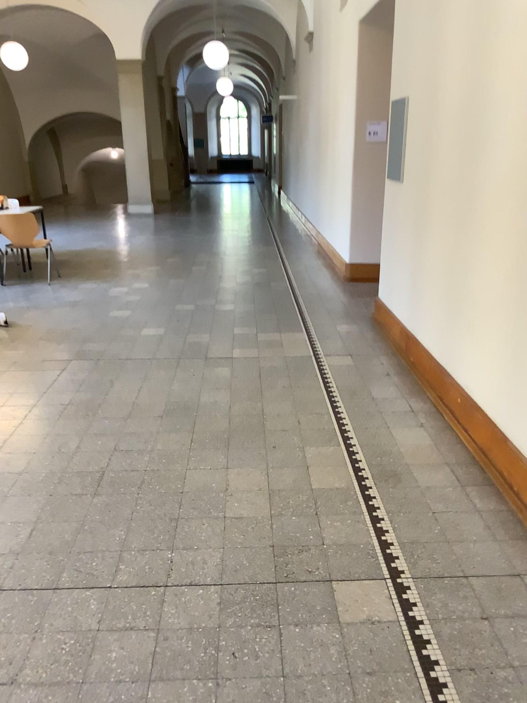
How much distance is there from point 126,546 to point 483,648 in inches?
52.8

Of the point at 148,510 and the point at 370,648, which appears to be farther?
the point at 148,510

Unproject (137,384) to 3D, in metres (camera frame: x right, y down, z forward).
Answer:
(-0.84, 0.27, 3.89)

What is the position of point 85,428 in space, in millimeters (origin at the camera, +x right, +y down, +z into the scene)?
(-1004, 479, 3301)

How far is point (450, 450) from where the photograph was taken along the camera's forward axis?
304cm

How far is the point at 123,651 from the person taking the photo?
1852mm

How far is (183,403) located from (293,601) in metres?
1.76

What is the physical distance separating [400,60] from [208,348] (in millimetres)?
2646

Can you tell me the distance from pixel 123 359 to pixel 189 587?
8.08 ft

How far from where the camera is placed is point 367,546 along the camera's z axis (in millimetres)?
2316

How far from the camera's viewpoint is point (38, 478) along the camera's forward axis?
2.81 meters

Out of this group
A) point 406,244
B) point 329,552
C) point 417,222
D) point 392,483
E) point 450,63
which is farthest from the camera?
point 406,244

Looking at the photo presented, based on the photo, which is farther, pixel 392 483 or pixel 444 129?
pixel 444 129

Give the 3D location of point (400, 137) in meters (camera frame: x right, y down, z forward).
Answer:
(1.06, -1.58, 4.47)

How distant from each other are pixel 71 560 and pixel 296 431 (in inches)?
56.2

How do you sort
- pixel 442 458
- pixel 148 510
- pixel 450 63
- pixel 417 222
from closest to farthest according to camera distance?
1. pixel 148 510
2. pixel 442 458
3. pixel 450 63
4. pixel 417 222

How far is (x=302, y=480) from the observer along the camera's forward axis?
110 inches

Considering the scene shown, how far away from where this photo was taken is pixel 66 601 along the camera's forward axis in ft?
6.74

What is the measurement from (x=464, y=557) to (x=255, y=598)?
0.83 meters

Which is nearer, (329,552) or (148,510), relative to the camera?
(329,552)

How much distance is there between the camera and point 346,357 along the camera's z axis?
4.37 metres

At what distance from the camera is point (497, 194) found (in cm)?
276

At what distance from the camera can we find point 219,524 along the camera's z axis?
8.09 ft
